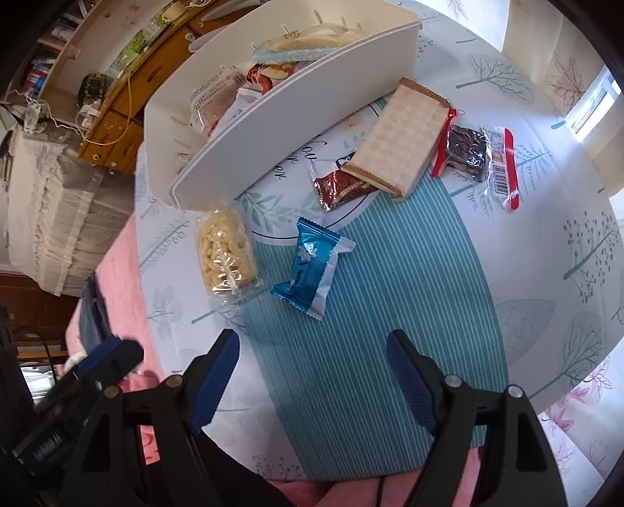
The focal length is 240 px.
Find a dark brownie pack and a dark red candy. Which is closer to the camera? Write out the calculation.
Dark brownie pack: pixel (468, 150), depth: about 15.3 cm
Dark red candy: pixel (339, 189), depth: about 19.5 cm
Compare the depths: 15.3 < 19.5
Closer: dark brownie pack
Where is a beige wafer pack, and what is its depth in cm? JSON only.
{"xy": [402, 144], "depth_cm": 17.1}
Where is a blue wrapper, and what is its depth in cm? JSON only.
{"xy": [312, 269], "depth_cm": 18.7}
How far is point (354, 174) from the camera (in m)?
0.183
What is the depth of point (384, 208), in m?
0.195
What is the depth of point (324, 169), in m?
0.212
